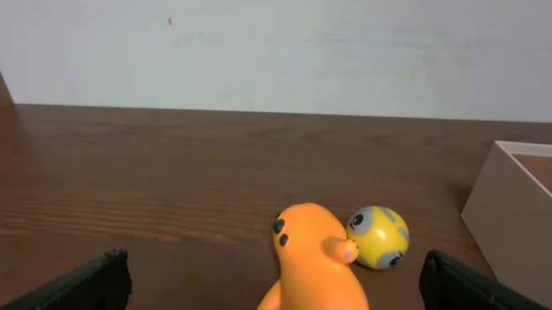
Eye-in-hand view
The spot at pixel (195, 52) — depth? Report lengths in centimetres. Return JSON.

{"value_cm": 55.6}

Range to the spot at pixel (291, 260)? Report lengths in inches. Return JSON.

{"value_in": 9.4}

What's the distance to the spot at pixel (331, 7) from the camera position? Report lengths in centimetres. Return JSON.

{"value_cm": 51.5}

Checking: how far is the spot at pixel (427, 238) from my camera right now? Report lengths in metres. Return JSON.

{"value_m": 0.335}

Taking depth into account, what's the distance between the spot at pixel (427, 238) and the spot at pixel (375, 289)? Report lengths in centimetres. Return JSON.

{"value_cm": 10.0}

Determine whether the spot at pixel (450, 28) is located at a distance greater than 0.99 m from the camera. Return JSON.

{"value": false}

